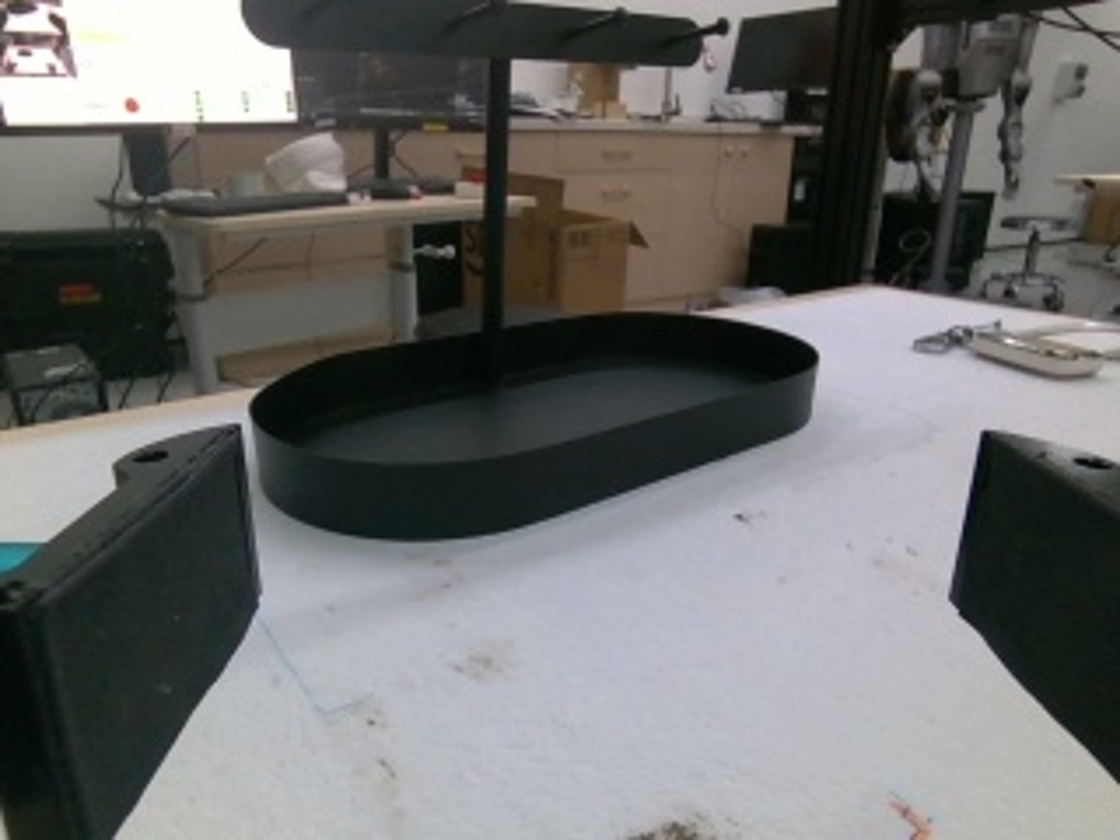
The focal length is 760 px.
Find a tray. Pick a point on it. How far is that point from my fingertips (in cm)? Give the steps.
Where the fingertips would meet: at (593, 470), depth ≈ 11.4 cm
Tray: at (418, 446), depth ≈ 35.6 cm
Forward = object depth - fingertip depth = 35.6 - 11.4 = 24.2 cm
Right of the fingertips ≈ -6.1 cm
Down from the fingertips ≈ 0.5 cm
Distance = sqrt(forward^2 + right^2 + down^2) = sqrt(24.2^2 + (-6.1)^2 + 0.5^2) = 25.0 cm
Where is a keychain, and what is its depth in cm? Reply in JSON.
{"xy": [1020, 348], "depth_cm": 49.8}
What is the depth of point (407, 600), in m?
0.239
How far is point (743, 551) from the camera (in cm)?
26.8
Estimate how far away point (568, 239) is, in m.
2.252
